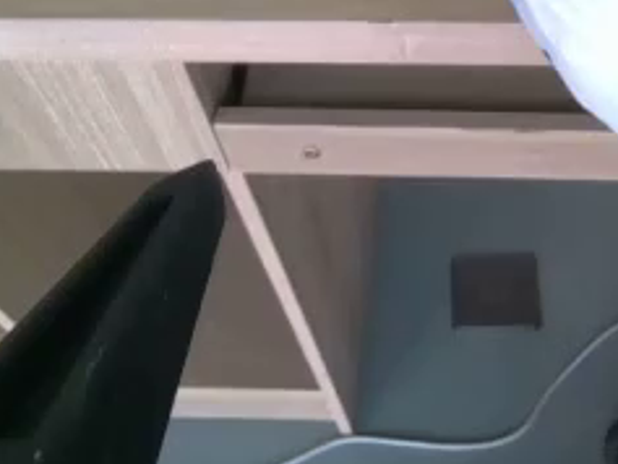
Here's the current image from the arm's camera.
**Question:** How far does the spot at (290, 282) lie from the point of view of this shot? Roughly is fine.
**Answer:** 31 in

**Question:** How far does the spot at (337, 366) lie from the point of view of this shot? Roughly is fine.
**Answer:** 40 in

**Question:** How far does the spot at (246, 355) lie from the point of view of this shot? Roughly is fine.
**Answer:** 41 in

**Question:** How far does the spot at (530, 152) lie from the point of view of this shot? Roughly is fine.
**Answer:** 21 in

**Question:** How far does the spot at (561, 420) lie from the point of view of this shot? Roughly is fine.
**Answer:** 42 in

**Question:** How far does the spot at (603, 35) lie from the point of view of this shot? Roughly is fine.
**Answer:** 13 in

